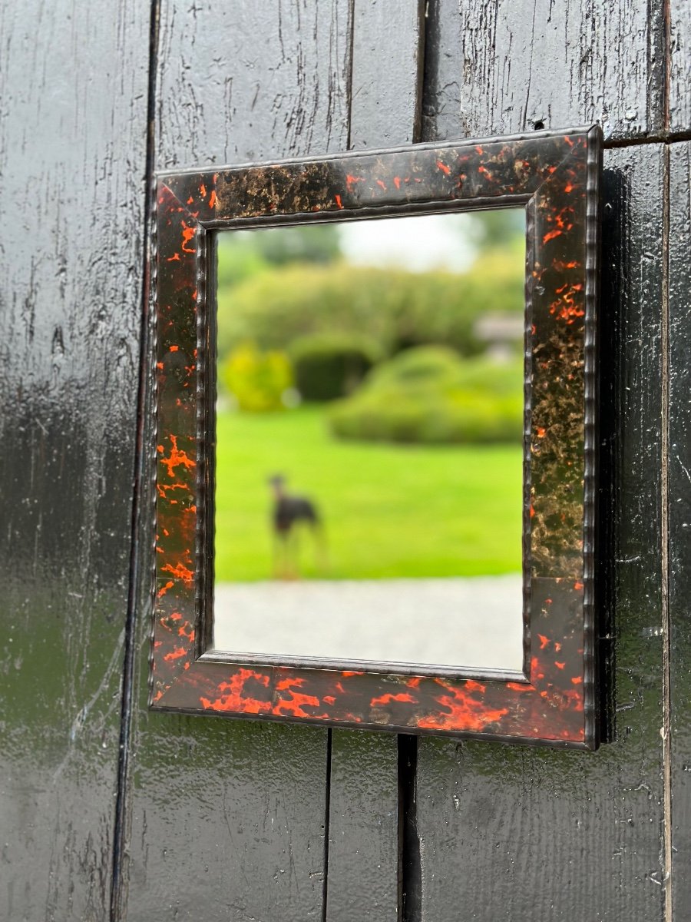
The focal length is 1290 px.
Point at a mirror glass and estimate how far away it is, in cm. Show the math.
Position in the image: (371, 441)
Edges: (368, 658), (378, 220)
Size in the image = √((378 − 368)² + (658 − 220)²) = 438 px
Actual size ≈ 38.5 cm
Depth = focal length × actual size ÷ size in the image = 1290 × 38.5 ÷ 438 = 113.4 cm
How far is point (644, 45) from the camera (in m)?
0.431
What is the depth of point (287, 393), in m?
1.175
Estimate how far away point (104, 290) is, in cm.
45.0
